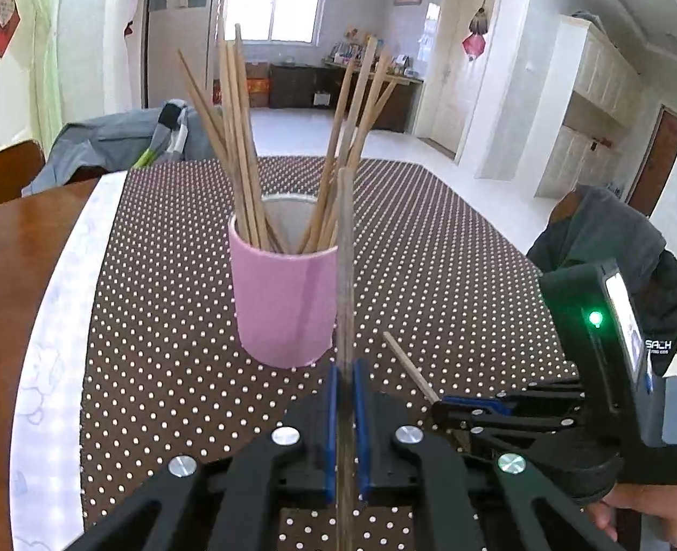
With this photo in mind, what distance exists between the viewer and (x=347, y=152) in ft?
0.701

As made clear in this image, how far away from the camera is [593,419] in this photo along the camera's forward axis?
0.102 metres

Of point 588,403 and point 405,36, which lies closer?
point 588,403

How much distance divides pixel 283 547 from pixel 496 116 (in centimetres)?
325.6

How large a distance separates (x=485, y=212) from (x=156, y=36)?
135.52 inches

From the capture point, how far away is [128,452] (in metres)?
0.168

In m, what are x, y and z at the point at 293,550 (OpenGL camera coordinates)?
(-0.027, -0.159, -0.143)

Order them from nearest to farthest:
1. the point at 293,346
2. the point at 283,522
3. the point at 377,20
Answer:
the point at 283,522
the point at 293,346
the point at 377,20

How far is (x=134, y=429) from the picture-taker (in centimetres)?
18.1

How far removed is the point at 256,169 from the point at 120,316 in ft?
0.610

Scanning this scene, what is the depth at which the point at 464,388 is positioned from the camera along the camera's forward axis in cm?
25.4

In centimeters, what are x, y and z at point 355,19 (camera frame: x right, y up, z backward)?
(24.0, 377.3, -380.6)

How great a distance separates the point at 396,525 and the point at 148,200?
48.1 centimetres

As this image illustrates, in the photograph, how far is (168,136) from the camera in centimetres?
55.4

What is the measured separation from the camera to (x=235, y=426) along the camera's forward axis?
0.203m

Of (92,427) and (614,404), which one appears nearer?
(614,404)

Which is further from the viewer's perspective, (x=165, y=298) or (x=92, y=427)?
(x=165, y=298)

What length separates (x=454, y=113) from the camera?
10.690ft

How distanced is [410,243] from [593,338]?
1.056 ft

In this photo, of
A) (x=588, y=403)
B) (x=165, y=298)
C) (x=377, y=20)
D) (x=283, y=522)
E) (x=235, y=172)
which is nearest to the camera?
(x=588, y=403)

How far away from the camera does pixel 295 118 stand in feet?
11.917

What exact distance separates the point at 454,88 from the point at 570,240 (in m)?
3.339

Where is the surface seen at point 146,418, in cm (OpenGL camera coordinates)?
(-13.6, -10.0, -19.0)
